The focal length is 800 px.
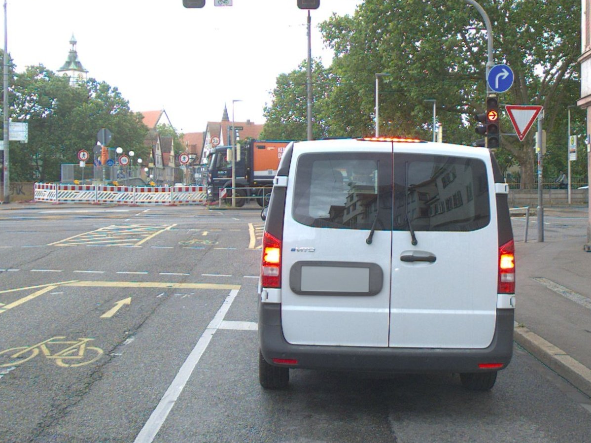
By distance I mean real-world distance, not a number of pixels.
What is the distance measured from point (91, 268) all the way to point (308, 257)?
9266mm

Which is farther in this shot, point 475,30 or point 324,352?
point 475,30

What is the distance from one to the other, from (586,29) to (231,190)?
2265 cm

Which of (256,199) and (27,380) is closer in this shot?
(27,380)

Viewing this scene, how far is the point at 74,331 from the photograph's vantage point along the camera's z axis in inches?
337

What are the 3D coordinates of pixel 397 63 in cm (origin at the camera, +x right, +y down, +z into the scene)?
(540, -799, 4177)

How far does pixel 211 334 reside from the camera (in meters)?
8.45

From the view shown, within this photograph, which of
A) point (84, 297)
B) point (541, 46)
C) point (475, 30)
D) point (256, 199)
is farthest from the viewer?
point (475, 30)

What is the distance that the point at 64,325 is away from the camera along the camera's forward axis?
8794 millimetres

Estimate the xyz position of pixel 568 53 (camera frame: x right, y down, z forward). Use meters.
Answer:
(17.10, -10.04, 48.76)

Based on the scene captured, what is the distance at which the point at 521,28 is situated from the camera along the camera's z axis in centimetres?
5088

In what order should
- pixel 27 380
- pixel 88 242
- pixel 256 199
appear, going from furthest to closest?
pixel 256 199
pixel 88 242
pixel 27 380

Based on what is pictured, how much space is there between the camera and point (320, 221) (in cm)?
541

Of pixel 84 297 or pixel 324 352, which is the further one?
pixel 84 297

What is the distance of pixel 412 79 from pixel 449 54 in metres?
8.48

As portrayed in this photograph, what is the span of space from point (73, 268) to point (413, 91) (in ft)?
97.5

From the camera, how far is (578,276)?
13051 millimetres

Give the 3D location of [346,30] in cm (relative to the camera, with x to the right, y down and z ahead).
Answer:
(288, -1026, 4449)

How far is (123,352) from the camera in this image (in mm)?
7586

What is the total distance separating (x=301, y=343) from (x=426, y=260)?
1001 mm

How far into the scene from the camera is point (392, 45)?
42288mm

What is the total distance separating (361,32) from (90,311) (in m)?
36.4

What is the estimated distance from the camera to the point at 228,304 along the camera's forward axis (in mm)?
10447
